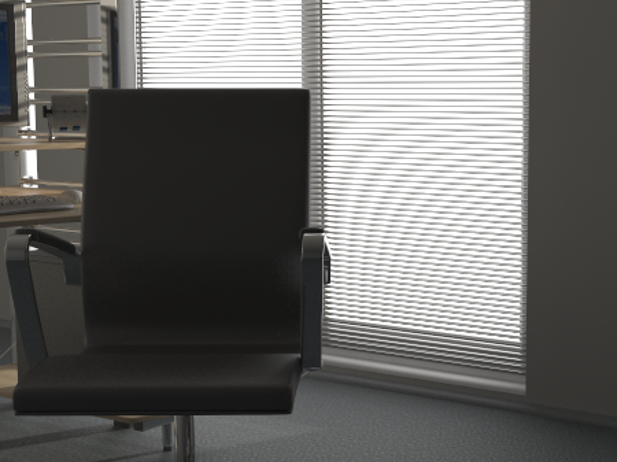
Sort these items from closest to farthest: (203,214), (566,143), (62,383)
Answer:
1. (62,383)
2. (203,214)
3. (566,143)

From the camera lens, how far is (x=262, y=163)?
2625 mm

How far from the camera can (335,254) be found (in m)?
4.41

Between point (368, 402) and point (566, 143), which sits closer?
point (566, 143)

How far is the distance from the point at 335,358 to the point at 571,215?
1162 millimetres

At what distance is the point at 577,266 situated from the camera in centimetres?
375

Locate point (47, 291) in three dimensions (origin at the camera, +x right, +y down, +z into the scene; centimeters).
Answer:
(-76, 18, 361)

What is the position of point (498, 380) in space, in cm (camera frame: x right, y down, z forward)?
(65, 51, 412)

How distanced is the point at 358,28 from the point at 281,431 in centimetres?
152

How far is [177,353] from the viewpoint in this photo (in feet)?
8.46

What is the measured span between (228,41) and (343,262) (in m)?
1.04

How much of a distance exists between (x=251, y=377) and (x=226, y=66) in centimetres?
264

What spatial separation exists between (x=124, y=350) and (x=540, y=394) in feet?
5.65

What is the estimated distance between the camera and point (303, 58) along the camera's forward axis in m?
4.53

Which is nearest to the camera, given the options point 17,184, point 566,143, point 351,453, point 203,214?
point 203,214

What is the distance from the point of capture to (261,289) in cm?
260

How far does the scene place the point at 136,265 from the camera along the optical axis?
260 centimetres

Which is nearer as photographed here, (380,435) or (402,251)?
(380,435)

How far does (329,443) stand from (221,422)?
42cm

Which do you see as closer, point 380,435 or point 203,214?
point 203,214

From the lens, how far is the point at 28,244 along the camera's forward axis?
2275mm

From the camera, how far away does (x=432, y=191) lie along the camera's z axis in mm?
4268

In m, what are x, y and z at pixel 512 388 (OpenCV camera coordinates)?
(0.68, 0.52, 4.00)
